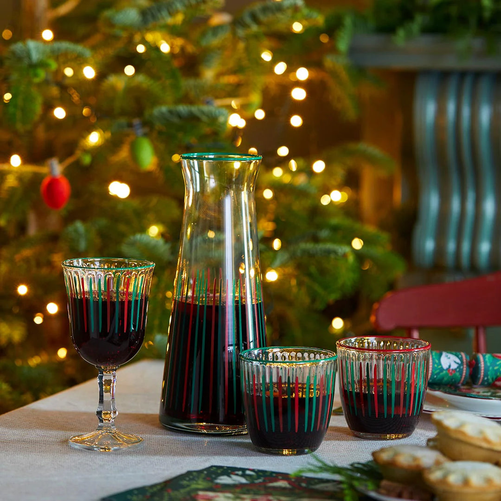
> width of the glass tumbler seen at (288, 396)?
(1) 4.3 centimetres
(2) 8.9 centimetres
2
> The wine glass seen at (106, 332): how long?
(1) 5.0 centimetres
(2) 9.1 centimetres
(3) 16.6 centimetres
3
> Along the viewing direction, how far away is the wine glass seen at (106, 332)?
(1) 188.2 centimetres
(2) 96.0 centimetres
(3) 369.0 centimetres
2
> How long is the glass carafe seen at (214, 295), measured along its longest visible side?
(1) 2.8 centimetres
(2) 5.9 centimetres
(3) 24.9 centimetres
(4) 12.1 centimetres
3
